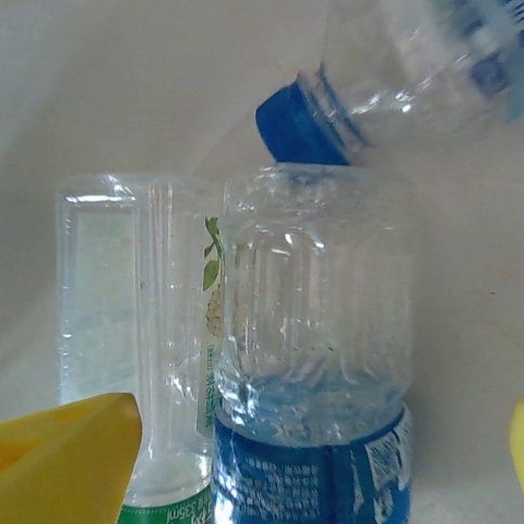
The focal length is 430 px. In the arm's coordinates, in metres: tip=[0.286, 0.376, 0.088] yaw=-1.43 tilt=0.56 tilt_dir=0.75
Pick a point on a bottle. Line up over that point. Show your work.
Bottle: at (314, 433)
Where the gripper would land: (351, 387)
Error right in the picture ≈ -0.008 m
Error up in the picture ≈ -0.012 m
Picture right, in the arm's axes = (cos(yaw), sin(yaw)) = (cos(-1.43), sin(-1.43)) = (0.140, -0.990)
Picture up, in the arm's axes = (-sin(yaw), cos(yaw)) = (0.990, 0.140)
Move = error right * picture right + error up * picture up = -0.008 * (0.140, -0.990) + (-0.012) * (0.990, 0.140) = (-0.013, 0.006) m
Target = tip + move = (0.286, 0.376) + (-0.013, 0.006) = (0.273, 0.382) m
Distance to move = sqrt((-0.013)^2 + 0.006^2) = 0.014 m
Lined up already (within 0.02 m)? 0.014 < 0.02, so yes
